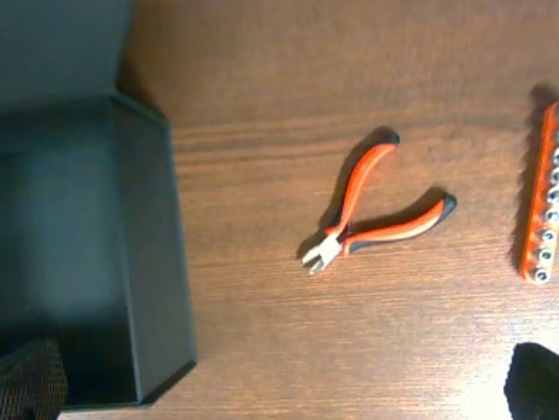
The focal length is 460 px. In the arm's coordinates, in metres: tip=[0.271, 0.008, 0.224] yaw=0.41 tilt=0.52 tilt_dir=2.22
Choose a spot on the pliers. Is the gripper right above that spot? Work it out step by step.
Pliers: at (343, 242)
Spot straight below the gripper: (332, 271)
Error right in the image ≈ 0.008 m
Error up in the image ≈ 0.021 m
Image right, in the arm's axes = (cos(yaw), sin(yaw)) = (cos(0.41), sin(0.41)) = (0.917, 0.399)
Image up, in the arm's axes = (-sin(yaw), cos(yaw)) = (-0.399, 0.917)
Move = error right × image right + error up × image up = 0.008 × (0.917, 0.399) + 0.021 × (-0.399, 0.917) = (-0.001, 0.022) m
New position = tip + move = (0.271, 0.008) + (-0.001, 0.022) = (0.270, 0.030) m
Distance to move = √((-0.001)² + 0.022²) = 0.022 m
Lined up (within 0.02 m)? 0.022 ≥ 0.02, so no
